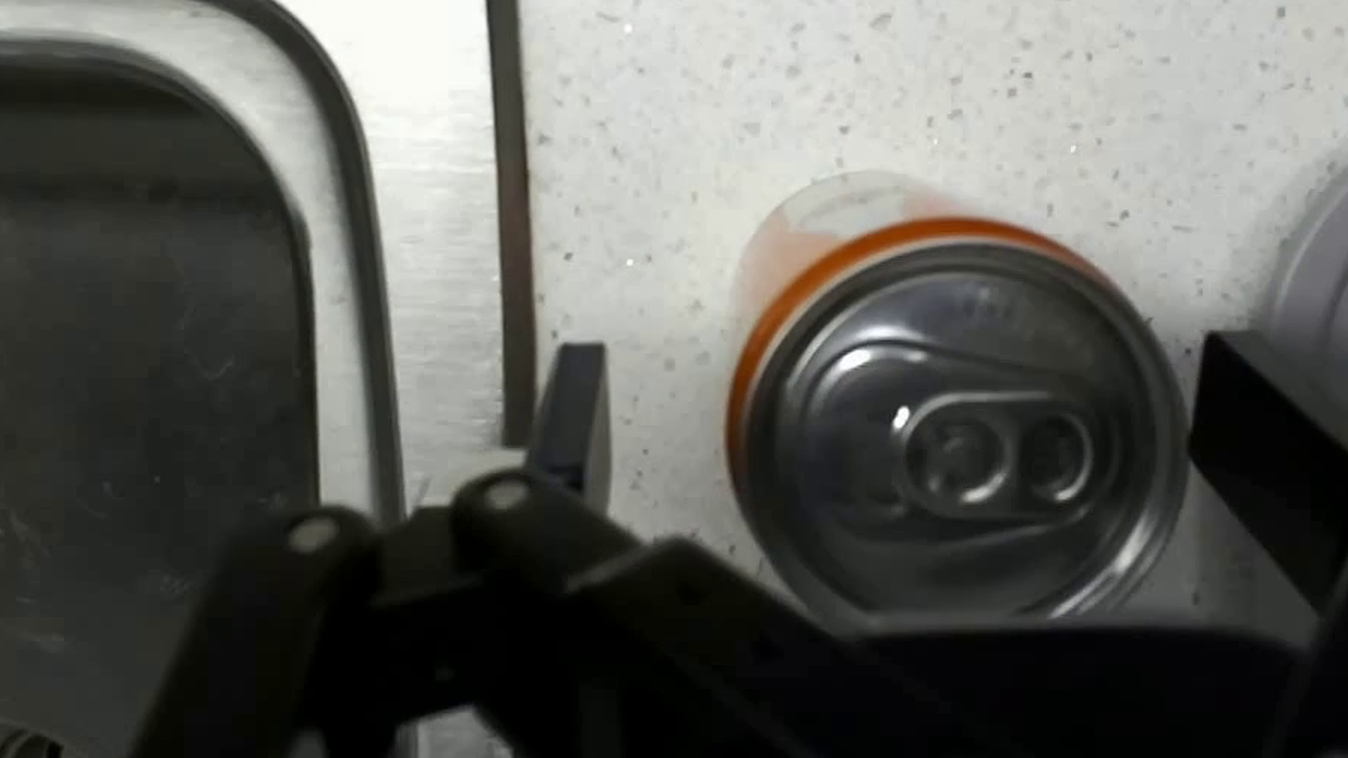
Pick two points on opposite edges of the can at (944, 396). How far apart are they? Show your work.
Physical size ≈ 5.5 cm
Opposite edges: (730, 396), (1179, 396)
Size in the image = 1179 - 730 = 449 px
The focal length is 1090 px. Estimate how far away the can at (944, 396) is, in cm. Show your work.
Distance = focal length × physical size / size in the image = 1090 × 5.5 / 449 = 13.4 cm
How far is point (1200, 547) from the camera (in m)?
0.24
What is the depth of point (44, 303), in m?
0.37
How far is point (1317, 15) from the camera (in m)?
0.22
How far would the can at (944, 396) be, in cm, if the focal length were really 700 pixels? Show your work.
Distance = focal length × physical size / size in the image = 700 × 5.5 / 449 = 8.6 cm
